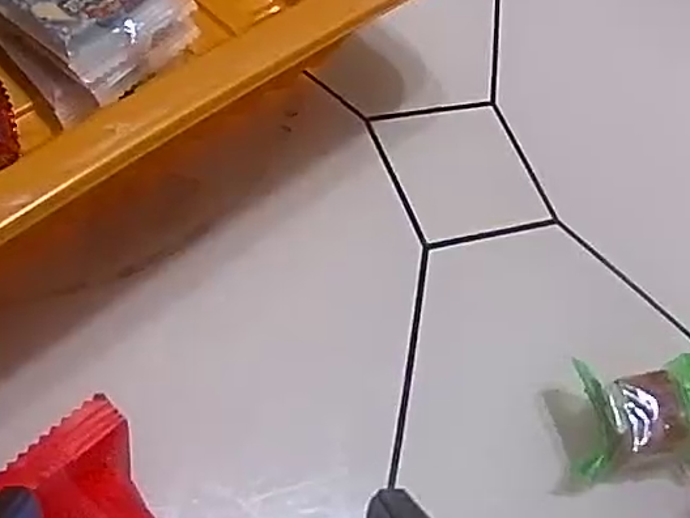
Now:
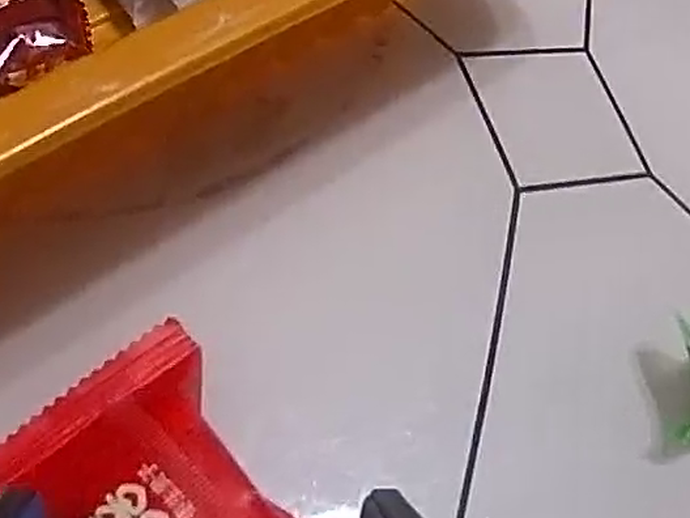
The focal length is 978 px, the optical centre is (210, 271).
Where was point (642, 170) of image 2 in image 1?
[548, 218]
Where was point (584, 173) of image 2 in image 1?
[491, 225]
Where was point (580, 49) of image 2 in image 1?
[487, 102]
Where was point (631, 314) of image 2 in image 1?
[537, 357]
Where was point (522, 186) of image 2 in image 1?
[429, 243]
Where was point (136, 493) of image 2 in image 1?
out of view
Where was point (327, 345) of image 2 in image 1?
[246, 408]
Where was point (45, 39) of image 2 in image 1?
out of view
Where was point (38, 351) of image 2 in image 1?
out of view
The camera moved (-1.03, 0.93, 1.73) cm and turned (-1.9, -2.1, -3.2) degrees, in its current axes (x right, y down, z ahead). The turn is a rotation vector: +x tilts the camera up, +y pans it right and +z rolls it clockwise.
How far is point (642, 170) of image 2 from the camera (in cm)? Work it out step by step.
Same point in image 1: (548, 218)
Lens distortion: too large to triangulate
Depth by eye: about 25.1 cm
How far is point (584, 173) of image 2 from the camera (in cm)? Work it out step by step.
Same point in image 1: (491, 225)
Lens distortion: too large to triangulate
Depth by eye: about 24.6 cm
